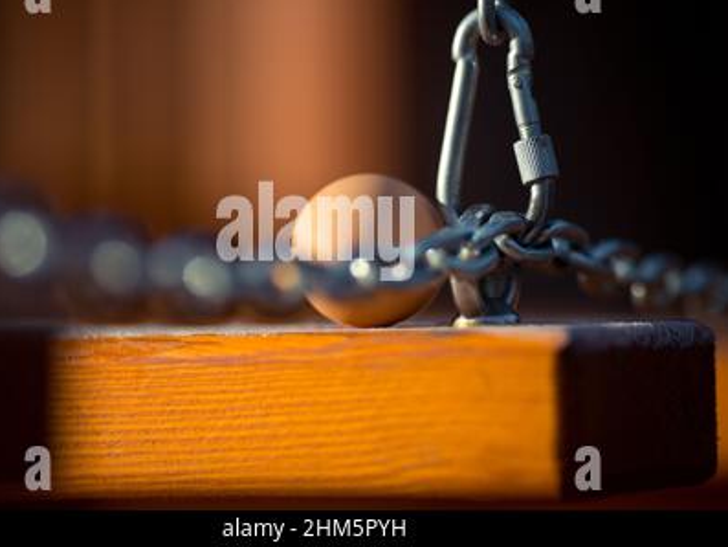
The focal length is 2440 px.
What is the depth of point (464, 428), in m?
0.67
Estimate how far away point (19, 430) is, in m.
0.70
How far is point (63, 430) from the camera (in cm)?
69.4
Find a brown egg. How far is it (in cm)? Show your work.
Pixel: (356, 239)
Endpoints: (354, 177), (378, 325)
Span in the image = sqrt((378 - 354)^2 + (325 - 177)^2) = 150 px
Real span ≈ 4.4 cm
Distance from the camera = focal length * real span / span in the image = 2440 * 4.4 / 150 = 71.6 cm
